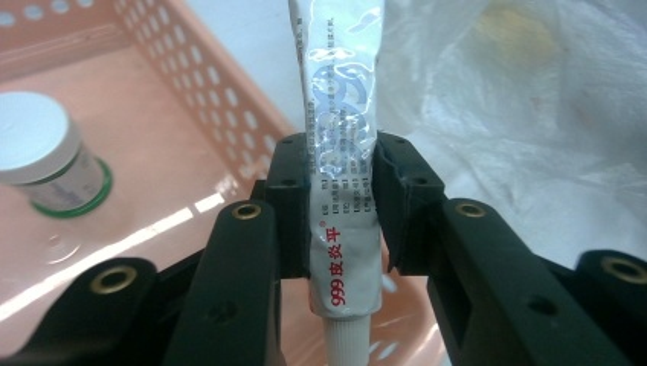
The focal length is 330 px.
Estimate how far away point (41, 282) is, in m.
0.162
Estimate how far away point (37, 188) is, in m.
0.147
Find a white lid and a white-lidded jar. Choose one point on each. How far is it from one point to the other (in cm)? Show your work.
White lid: pixel (38, 134), depth ~ 13.8 cm
White-lidded jar: pixel (51, 166), depth ~ 13.9 cm
Offset across the image ~ 1.4 cm
Depth offset = 13.9 - 13.8 = 0.1 cm
Total distance = sqrt(offset across the image**2 + depth offset**2) = sqrt(1.4**2 + 0.1**2) = 1.4 cm
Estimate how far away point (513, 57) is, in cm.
31.5
